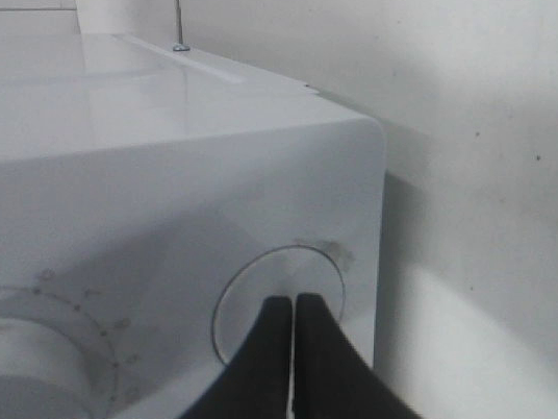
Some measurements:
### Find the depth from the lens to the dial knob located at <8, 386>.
Somewhere near 8.7 cm.

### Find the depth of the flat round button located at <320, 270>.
Somewhere near 12.7 cm.

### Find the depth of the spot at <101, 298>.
Somewhere near 10.5 cm.

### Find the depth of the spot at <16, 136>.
Somewhere near 10.4 cm.

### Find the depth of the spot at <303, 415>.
Somewhere near 9.8 cm.

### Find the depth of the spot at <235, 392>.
Somewhere near 7.7 cm.

